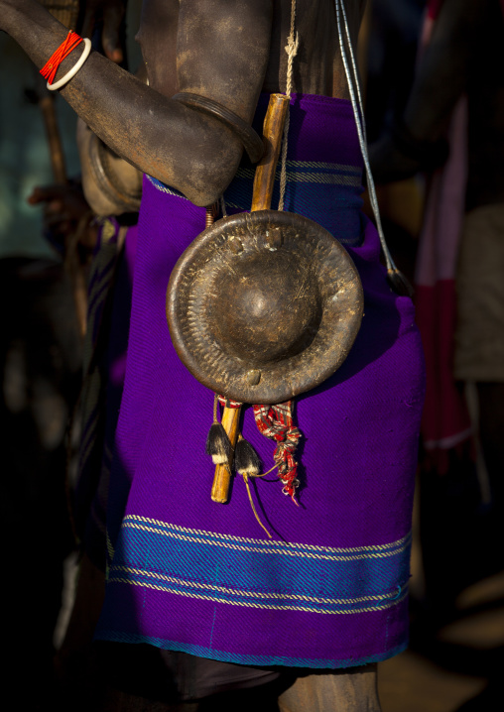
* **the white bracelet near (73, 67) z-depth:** 1120 mm
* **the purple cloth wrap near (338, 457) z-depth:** 1268 mm
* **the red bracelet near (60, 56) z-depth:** 1120 mm
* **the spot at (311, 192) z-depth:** 1279 mm
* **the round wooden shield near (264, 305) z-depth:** 1164 mm
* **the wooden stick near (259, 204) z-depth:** 1205 mm
